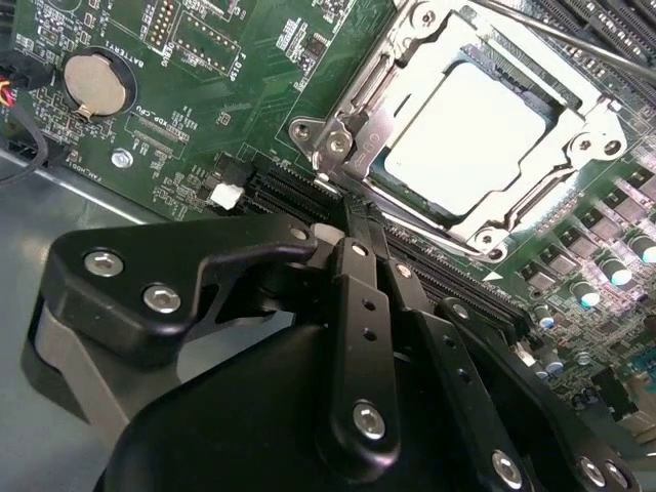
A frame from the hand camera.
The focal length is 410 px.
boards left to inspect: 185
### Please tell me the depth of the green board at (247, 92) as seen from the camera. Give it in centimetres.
13.8

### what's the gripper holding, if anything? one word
nothing

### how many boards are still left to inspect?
There are 185 boards left to inspect.

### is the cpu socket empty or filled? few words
filled, chip in place

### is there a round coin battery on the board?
Yes, there's a coin battery on the board.

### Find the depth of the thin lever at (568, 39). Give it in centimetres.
12.2

